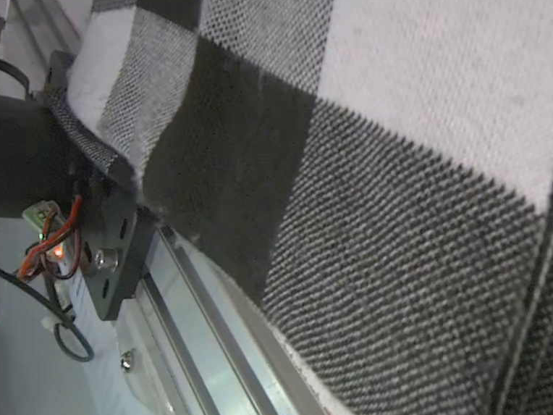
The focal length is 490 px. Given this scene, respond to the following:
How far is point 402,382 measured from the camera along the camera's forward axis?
0.116 metres

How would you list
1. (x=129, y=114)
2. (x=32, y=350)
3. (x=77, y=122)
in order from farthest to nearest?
(x=32, y=350)
(x=77, y=122)
(x=129, y=114)

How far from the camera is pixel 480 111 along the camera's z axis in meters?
0.101

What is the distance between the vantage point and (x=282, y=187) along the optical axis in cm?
15.6

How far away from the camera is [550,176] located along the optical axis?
8.7 cm

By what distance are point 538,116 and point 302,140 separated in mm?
74

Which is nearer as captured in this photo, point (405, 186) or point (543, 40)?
point (543, 40)

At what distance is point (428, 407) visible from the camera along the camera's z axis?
110mm

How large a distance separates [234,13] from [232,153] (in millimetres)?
47

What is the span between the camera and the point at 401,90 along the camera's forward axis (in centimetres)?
12.1

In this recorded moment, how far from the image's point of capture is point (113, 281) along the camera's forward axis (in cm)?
27.7

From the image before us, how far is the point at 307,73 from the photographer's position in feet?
0.495

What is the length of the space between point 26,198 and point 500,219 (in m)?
0.274

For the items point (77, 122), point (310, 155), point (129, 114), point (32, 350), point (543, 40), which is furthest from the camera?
point (32, 350)

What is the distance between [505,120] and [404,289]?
0.045 m

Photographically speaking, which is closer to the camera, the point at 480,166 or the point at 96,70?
the point at 480,166

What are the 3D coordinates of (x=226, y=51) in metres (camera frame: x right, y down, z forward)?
(-0.015, -0.051, 0.186)

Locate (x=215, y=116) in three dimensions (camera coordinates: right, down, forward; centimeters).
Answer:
(-1.9, -3.0, 19.0)

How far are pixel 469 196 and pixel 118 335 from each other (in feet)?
0.755

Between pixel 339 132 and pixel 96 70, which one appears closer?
pixel 339 132

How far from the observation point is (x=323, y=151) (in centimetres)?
14.3

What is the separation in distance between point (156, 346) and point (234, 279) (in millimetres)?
101

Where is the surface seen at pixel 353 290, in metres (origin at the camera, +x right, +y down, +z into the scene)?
(0.021, 0.021, 0.130)
